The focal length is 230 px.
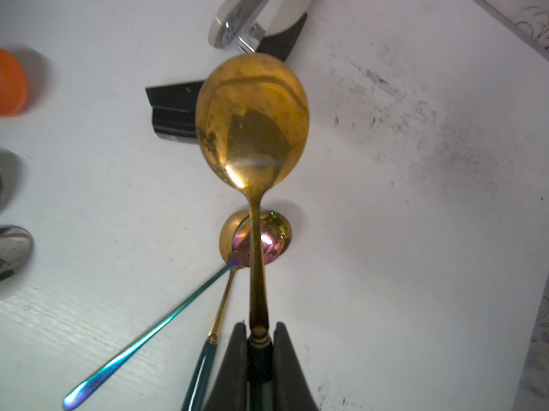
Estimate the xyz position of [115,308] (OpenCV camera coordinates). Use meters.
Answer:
(-0.125, 0.075, 0.171)

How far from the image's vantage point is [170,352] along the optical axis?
18.0 centimetres

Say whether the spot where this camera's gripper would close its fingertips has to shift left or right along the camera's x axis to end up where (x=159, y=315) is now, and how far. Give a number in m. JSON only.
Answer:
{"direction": "left", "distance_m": 0.086}

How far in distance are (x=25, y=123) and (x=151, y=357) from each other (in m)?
0.197

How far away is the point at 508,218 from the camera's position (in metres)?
0.287

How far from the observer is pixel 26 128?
16.1cm

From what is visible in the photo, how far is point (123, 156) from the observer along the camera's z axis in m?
0.179

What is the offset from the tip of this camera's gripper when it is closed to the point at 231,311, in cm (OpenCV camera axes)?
(-2.9, 3.4, 9.9)

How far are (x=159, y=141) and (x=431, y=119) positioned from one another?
280 millimetres

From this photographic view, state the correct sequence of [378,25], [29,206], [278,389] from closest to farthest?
[278,389] < [29,206] < [378,25]

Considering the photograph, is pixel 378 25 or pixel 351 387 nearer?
pixel 351 387

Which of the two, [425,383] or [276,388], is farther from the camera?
[425,383]

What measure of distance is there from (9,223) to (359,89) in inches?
12.61

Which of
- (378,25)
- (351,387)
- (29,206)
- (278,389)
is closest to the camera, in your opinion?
(278,389)

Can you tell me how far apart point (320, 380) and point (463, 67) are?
1.149ft

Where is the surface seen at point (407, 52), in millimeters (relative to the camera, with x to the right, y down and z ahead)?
(142, -155, 264)

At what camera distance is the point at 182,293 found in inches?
7.27

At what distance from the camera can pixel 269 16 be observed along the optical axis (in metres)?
0.193

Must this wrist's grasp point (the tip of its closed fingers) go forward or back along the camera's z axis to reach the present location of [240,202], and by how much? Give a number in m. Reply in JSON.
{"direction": "forward", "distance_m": 0.107}

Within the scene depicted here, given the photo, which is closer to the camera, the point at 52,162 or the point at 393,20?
the point at 52,162

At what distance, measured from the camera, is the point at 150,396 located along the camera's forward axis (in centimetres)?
17.4

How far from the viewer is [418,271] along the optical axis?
24.9 cm

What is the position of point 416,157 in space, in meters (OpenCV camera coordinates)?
(0.148, -0.048, 0.258)

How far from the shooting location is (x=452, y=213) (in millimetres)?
265

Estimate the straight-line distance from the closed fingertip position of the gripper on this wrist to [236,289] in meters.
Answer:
0.106

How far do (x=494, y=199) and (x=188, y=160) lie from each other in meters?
0.334

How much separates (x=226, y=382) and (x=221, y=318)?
0.137 metres
